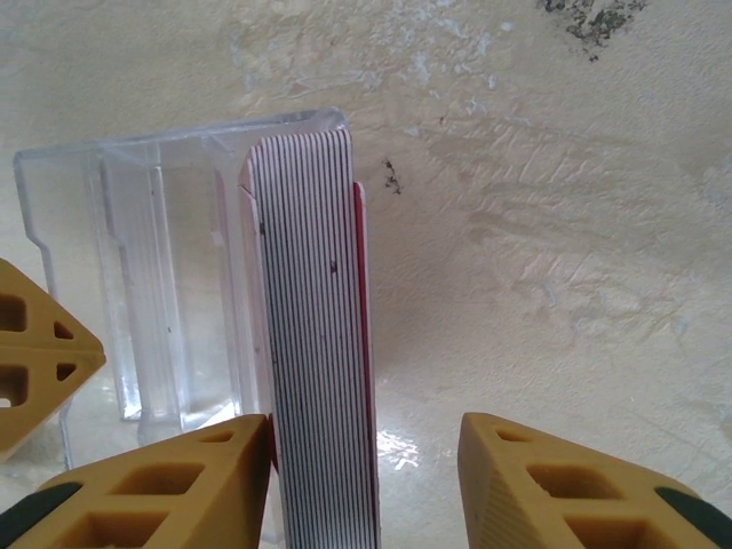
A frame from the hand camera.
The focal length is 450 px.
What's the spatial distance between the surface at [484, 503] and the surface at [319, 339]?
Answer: 1.6 inches
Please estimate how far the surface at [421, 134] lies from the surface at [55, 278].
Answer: 6.2 inches
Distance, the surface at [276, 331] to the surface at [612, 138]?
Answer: 4.7 inches
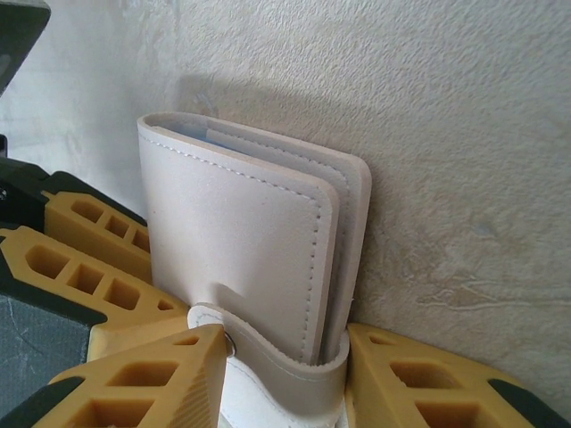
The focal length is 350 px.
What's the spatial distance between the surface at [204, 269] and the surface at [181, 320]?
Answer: 1.0 inches
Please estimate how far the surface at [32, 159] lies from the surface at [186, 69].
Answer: 11.1 inches
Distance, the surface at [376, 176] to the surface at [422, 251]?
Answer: 0.7 inches
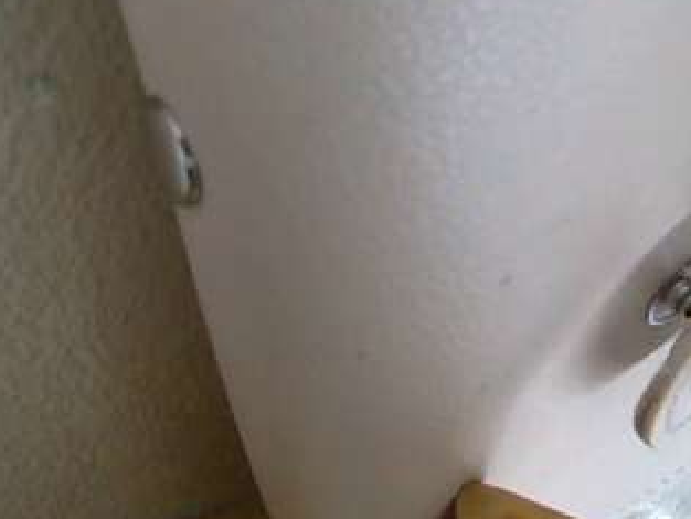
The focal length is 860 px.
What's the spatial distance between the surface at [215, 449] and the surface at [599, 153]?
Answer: 1.8 inches
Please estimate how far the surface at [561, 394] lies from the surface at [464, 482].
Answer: 0.5 inches
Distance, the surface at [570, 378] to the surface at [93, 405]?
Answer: 1.7 inches
